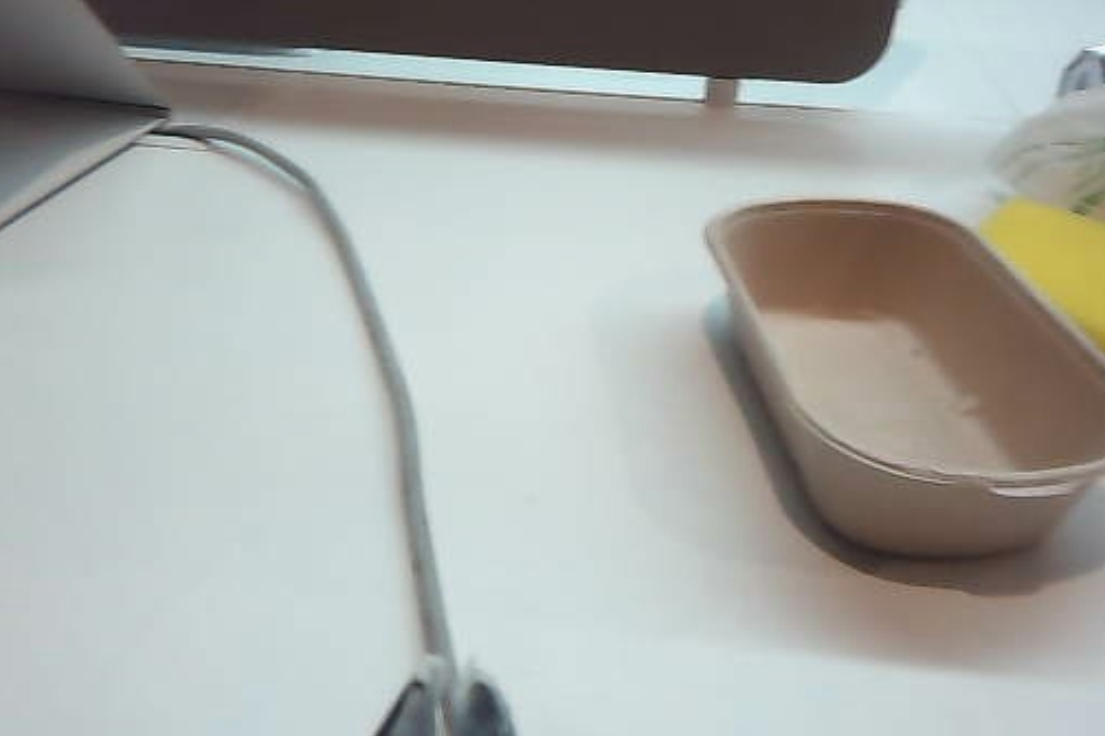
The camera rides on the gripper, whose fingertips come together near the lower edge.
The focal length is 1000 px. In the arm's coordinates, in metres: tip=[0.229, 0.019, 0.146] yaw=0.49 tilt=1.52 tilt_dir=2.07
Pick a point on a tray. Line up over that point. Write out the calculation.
Tray: pixel (919, 370)
Spot straight below the gripper: below the image
Error right in the image ≈ 0.163 m
Error up in the image ≈ 0.282 m
Image right, in the arm's axes = (cos(yaw), sin(yaw)) = (cos(0.49), sin(0.49)) = (0.882, 0.471)
Image up, in the arm's axes = (-sin(yaw), cos(yaw)) = (-0.471, 0.882)
Move = error right * image right + error up * image up = 0.163 * (0.882, 0.471) + 0.282 * (-0.471, 0.882) = (0.011, 0.325) m
Goal = tip + move = (0.229, 0.019) + (0.011, 0.325) = (0.240, 0.344) m
Length of the move = sqrt(0.011^2 + 0.325^2) = 0.325 m
Lined up to begin with (within 0.02 m)? 0.325 >= 0.02, so no
